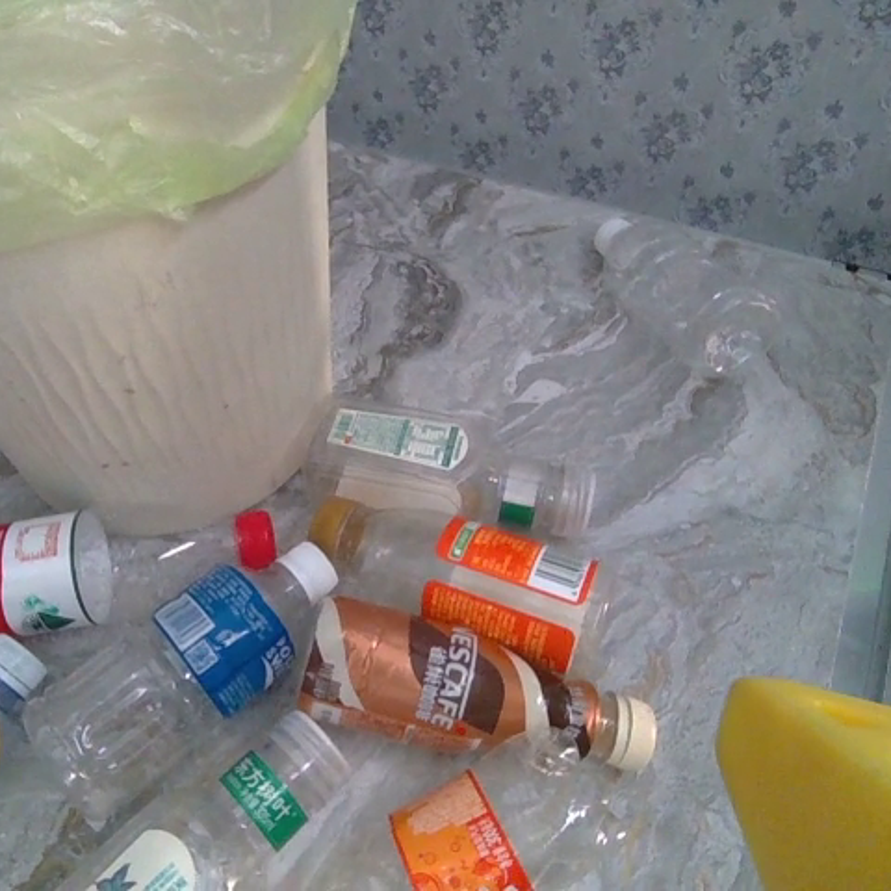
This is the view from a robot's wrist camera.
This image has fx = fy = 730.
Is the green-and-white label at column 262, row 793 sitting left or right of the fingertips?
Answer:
Left
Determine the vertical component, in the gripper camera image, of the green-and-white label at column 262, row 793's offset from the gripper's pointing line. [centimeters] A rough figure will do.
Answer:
Down 19 cm
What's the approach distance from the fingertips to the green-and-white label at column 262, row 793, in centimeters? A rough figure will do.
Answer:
Roughly 14 cm
